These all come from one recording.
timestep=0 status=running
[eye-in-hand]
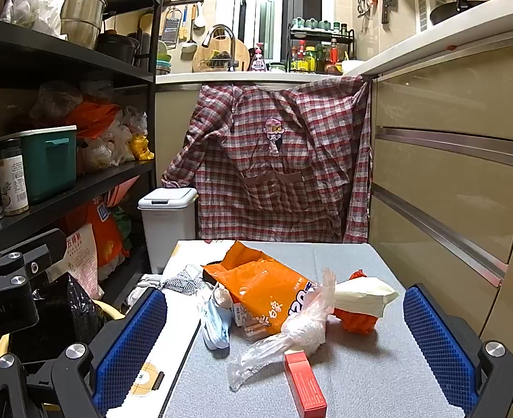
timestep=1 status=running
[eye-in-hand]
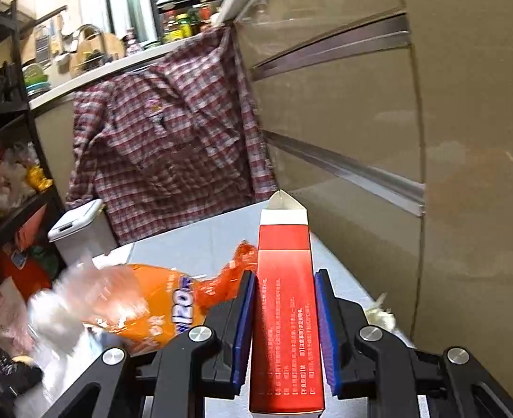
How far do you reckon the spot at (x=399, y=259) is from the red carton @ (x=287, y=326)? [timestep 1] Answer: 28.8 centimetres
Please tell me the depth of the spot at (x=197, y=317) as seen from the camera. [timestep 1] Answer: 33.3 centimetres
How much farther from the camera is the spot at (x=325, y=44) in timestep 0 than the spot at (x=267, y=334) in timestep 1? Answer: 139.2 centimetres
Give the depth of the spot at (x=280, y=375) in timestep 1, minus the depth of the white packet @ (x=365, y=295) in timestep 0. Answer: -25.6 centimetres
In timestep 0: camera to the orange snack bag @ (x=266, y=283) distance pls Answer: 42.4 centimetres
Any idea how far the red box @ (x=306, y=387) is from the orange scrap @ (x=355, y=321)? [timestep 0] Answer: 13.7 centimetres
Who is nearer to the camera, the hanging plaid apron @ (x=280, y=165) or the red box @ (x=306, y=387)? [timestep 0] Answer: the red box
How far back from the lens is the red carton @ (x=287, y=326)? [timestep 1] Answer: 10.2 centimetres
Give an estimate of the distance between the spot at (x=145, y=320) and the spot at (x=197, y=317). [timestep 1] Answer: 6.4 centimetres
